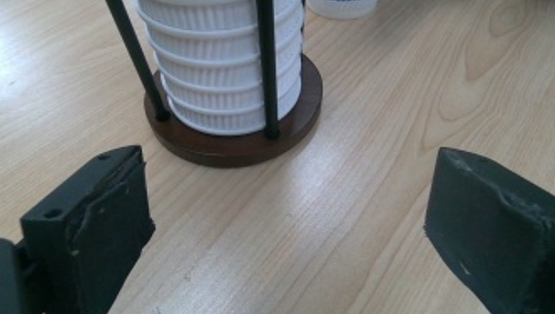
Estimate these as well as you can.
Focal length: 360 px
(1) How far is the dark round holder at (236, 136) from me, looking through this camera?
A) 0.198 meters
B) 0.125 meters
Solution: A) 0.198 meters
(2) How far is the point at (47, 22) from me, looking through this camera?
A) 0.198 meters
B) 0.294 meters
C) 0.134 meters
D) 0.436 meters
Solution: B) 0.294 meters
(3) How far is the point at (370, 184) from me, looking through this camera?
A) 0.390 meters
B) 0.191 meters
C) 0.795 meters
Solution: B) 0.191 meters
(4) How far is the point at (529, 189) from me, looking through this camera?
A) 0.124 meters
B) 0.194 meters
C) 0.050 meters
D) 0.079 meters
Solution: D) 0.079 meters
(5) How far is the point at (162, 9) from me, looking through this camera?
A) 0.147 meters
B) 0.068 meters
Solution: A) 0.147 meters
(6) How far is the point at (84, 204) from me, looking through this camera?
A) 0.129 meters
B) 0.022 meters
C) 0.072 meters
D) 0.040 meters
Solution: C) 0.072 meters
